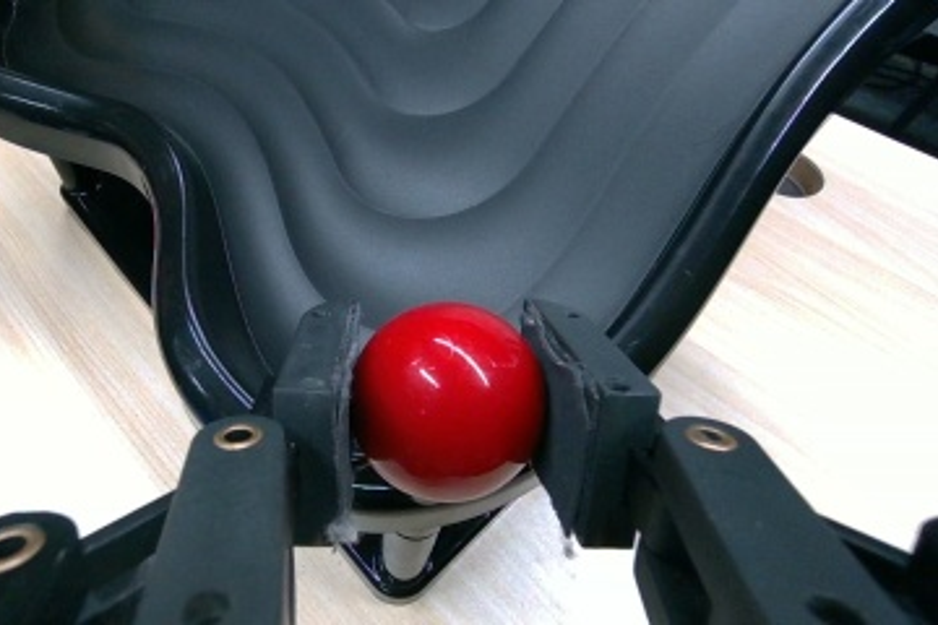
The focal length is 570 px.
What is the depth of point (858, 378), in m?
0.26
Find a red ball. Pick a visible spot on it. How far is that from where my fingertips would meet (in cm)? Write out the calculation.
Where the fingertips would meet: pixel (434, 345), depth ≈ 11.2 cm
Red ball: pixel (446, 376), depth ≈ 8.3 cm
Forward = object depth - fingertip depth = 8.3 - 11.2 = -2.9 cm
Right of the fingertips ≈ 0.0 cm
Down from the fingertips ≈ 0.3 cm
Straight-line distance = √(forward² + right² + down²) = √((-2.9)² + 0.0² + 0.3²) = 2.9 cm
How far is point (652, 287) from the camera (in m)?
0.12
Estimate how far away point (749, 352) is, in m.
0.27
